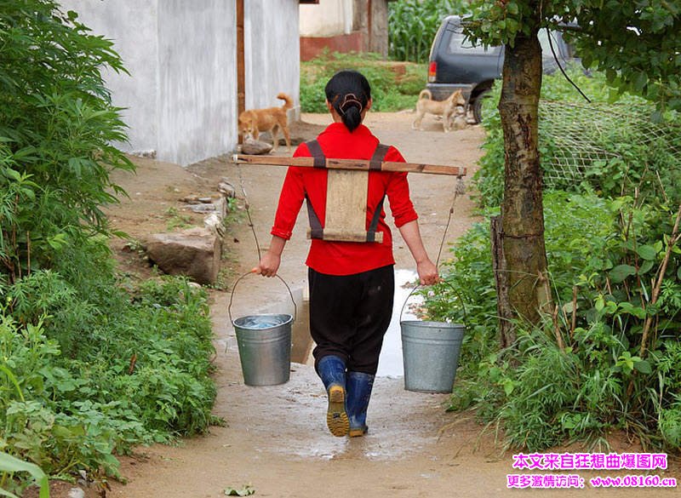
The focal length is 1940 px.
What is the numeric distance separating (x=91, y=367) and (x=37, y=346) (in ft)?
5.69

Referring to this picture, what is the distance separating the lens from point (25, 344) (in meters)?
7.97

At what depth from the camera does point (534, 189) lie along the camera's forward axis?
935cm

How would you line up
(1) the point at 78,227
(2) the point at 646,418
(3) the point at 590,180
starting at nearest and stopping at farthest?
(2) the point at 646,418
(1) the point at 78,227
(3) the point at 590,180

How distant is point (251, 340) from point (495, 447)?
1.48 m

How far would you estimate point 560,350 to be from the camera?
8648 mm

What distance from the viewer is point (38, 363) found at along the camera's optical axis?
751 centimetres

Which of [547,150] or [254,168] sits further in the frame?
[254,168]

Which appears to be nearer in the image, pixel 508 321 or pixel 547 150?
pixel 508 321

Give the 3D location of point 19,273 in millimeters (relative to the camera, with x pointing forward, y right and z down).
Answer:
(9586, -1591, 122)

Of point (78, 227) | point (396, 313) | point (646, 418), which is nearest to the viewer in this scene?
point (646, 418)

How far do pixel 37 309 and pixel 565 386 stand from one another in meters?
2.51

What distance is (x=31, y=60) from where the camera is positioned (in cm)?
1036

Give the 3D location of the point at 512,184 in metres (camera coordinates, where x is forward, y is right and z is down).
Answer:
(9.41, 0.83, -0.31)

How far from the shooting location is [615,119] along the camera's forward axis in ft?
70.8

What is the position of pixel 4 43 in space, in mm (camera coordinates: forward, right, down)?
(9781, -1697, -1037)

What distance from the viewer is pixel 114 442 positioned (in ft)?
26.1

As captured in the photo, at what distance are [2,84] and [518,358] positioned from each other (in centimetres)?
299

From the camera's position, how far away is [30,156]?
1003 cm

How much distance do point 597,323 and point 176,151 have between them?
17.6 m

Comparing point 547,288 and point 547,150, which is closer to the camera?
point 547,288

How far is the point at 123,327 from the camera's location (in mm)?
10531

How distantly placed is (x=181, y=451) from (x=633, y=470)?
7.13ft
